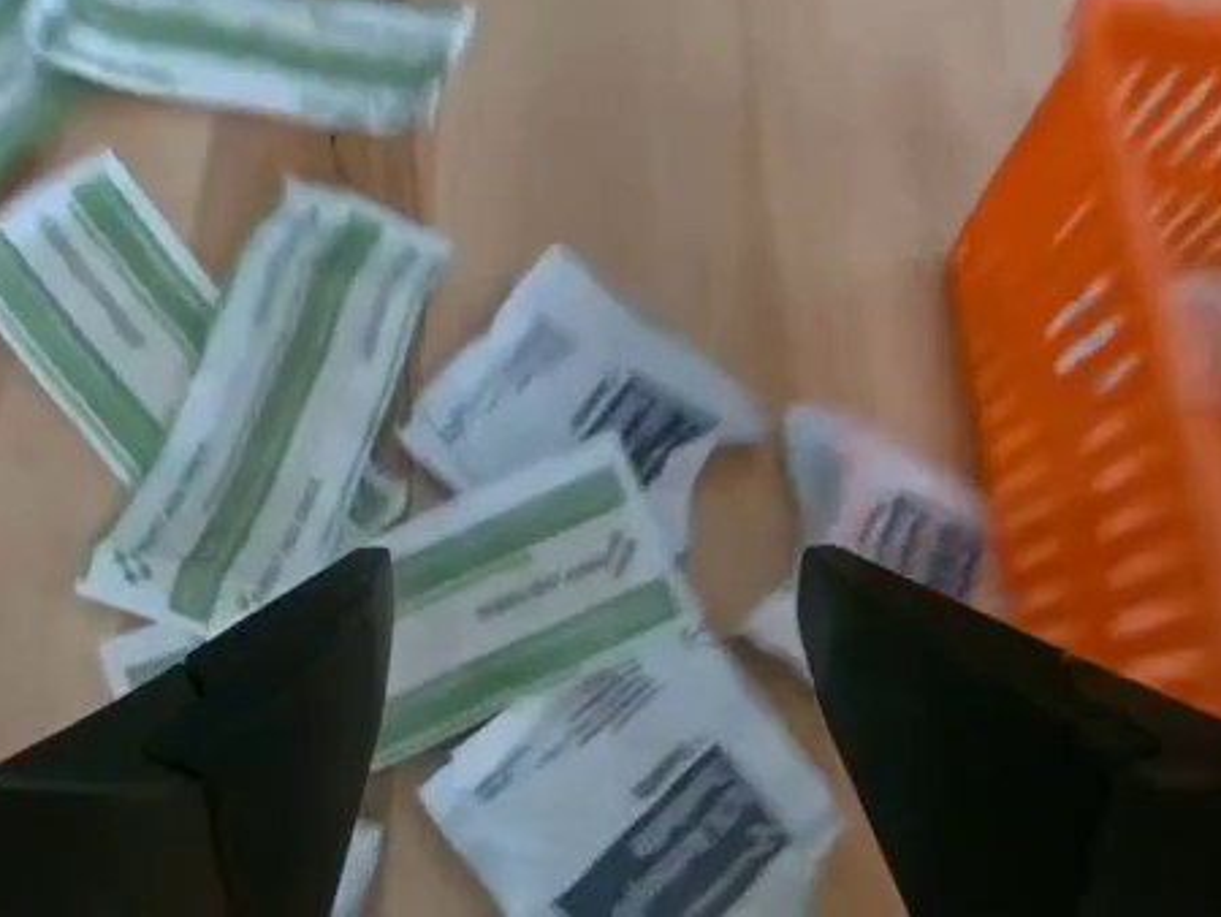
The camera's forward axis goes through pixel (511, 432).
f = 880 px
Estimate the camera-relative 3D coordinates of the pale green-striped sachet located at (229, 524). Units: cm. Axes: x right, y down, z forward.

(-4.8, 1.6, 14.3)

